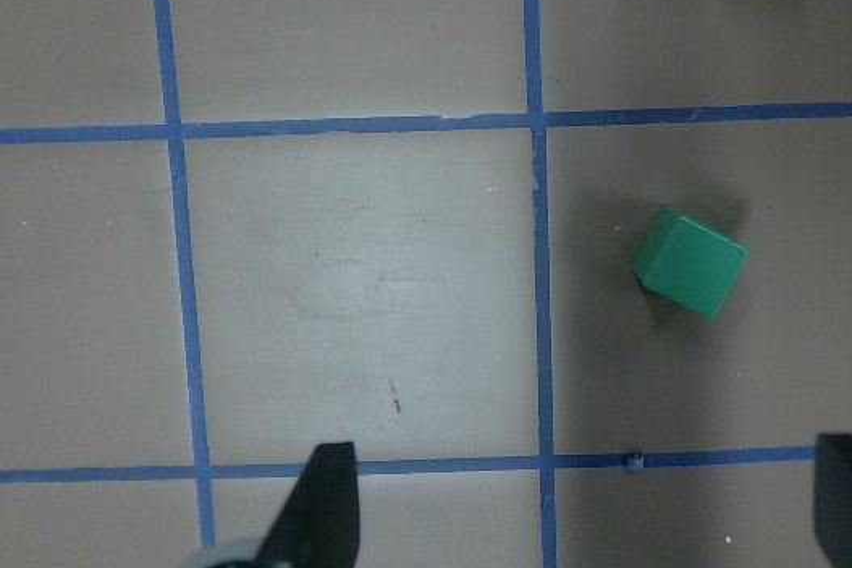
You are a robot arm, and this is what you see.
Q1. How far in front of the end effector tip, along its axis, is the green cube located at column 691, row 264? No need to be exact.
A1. 29 cm

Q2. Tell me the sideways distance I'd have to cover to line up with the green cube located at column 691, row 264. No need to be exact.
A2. 9 cm right

